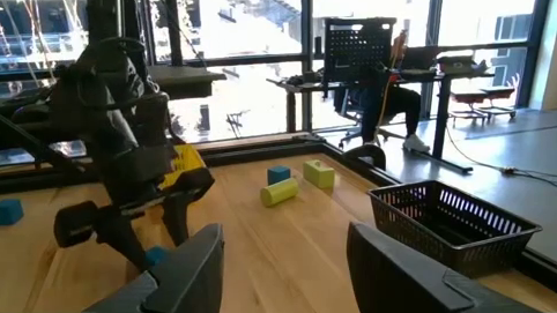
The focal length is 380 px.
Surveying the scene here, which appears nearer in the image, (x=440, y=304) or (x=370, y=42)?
(x=440, y=304)

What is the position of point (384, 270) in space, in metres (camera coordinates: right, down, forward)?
(0.022, 0.025, 0.081)

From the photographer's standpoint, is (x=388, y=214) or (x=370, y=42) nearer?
(x=388, y=214)

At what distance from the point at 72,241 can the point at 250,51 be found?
3311 millimetres

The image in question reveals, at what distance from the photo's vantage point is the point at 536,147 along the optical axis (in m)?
3.720

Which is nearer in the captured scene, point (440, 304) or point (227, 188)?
point (440, 304)

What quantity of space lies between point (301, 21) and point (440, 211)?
336.0cm

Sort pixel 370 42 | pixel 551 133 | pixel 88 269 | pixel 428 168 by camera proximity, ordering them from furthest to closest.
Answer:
pixel 551 133, pixel 428 168, pixel 370 42, pixel 88 269

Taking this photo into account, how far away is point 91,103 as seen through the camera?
36.2 cm

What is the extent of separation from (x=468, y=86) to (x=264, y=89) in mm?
2287

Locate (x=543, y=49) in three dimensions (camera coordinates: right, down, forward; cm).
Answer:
(306.4, -124.1, 458.7)

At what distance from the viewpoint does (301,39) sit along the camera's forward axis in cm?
363.2

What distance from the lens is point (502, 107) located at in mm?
4529

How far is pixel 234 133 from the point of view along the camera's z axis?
3.501m

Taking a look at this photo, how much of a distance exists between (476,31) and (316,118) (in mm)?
2275

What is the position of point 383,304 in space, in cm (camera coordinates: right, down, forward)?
(2.3, 3.2, 8.2)

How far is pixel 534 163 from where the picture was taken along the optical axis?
3.307 metres

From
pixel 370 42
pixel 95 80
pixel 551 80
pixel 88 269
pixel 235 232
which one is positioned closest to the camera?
pixel 95 80

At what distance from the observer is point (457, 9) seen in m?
4.207

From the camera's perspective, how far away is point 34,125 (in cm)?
90.7

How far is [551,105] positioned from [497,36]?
1.117m

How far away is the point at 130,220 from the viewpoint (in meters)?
0.395

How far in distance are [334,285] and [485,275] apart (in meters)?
0.160
